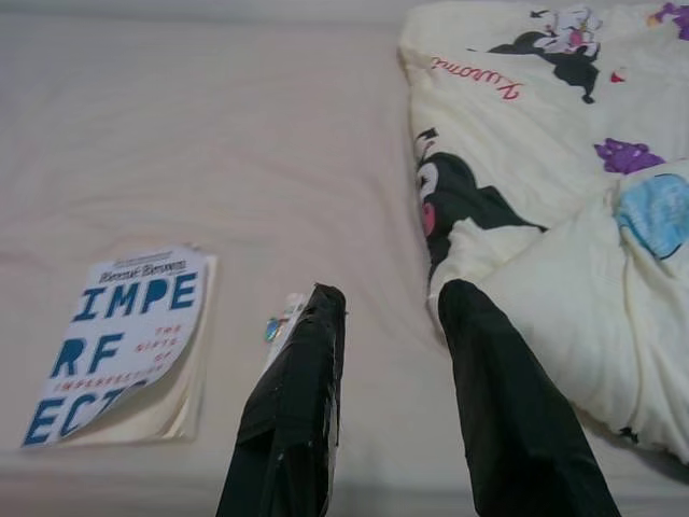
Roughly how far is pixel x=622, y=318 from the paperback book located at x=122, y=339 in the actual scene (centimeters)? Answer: Pixel x=622, y=318 and the paperback book located at x=122, y=339 sit about 29.2 cm from each other.
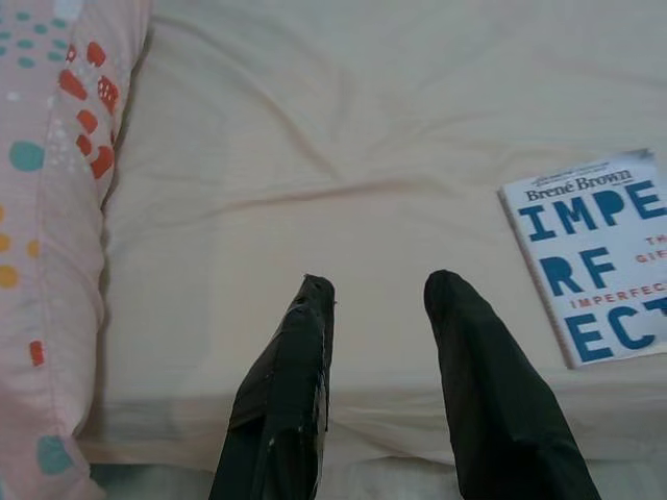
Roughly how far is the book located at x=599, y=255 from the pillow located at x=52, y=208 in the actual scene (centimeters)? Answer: The book located at x=599, y=255 and the pillow located at x=52, y=208 sit about 32.1 cm from each other.
